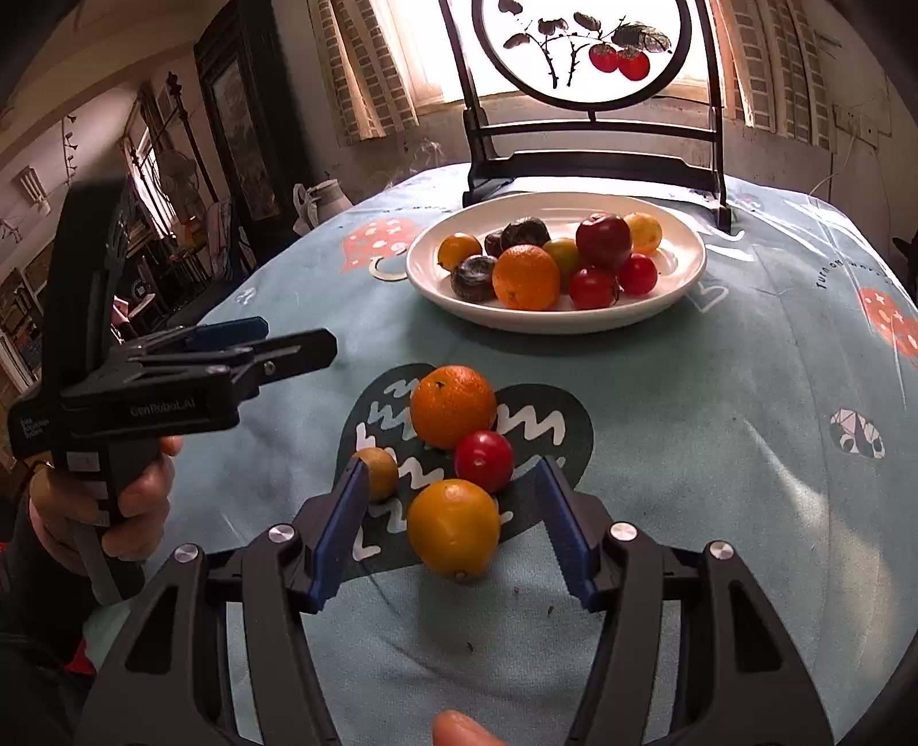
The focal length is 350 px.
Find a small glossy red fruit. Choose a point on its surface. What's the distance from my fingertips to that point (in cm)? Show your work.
Where the fingertips would meet: at (457, 471), depth ~ 12.9 cm
Small glossy red fruit: at (483, 461), depth ~ 14.7 cm
Forward = object depth - fingertip depth = 14.7 - 12.9 = 1.8 cm
Right of the fingertips ~ 1.1 cm
Down from the fingertips ~ 0.0 cm
Straight-line distance = sqrt(forward**2 + right**2 + down**2) = sqrt(1.8**2 + 1.1**2 + 0.0**2) = 2.1 cm
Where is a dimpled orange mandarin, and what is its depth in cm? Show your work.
Location: (454, 406)
Edge pixels: (413, 427), (488, 383)
Span in pixels = sqrt((488 - 413)**2 + (427 - 383)**2) = 87 px
True span ~ 4.3 cm
Distance from the camera = focal length * true span / span in pixels = 350 * 4.3 / 87 = 17.3 cm
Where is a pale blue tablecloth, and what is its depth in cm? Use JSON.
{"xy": [718, 471], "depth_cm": 12.9}
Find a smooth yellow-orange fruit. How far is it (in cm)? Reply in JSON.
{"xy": [454, 528], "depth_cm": 12.0}
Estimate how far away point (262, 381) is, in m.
0.123
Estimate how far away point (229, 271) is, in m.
1.590
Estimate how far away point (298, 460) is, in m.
0.199
